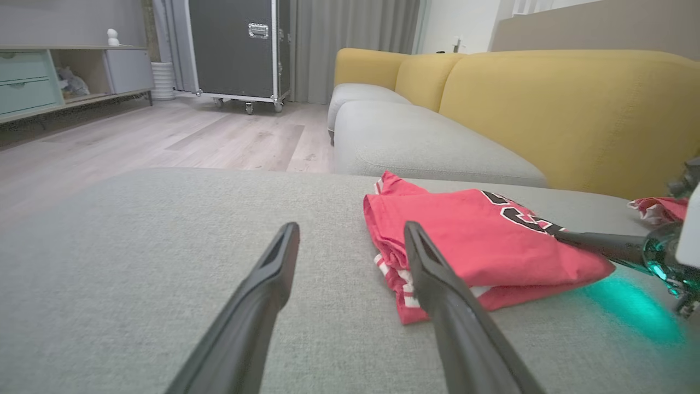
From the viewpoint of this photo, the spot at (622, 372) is 17.9 cm away.
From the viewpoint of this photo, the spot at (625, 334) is 20.7 cm away.
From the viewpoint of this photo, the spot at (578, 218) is 37.9 cm away.
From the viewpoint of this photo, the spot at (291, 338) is 18.0 cm away.
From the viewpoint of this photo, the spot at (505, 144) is 98.3 cm away.
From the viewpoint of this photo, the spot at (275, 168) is 142.1 cm away.
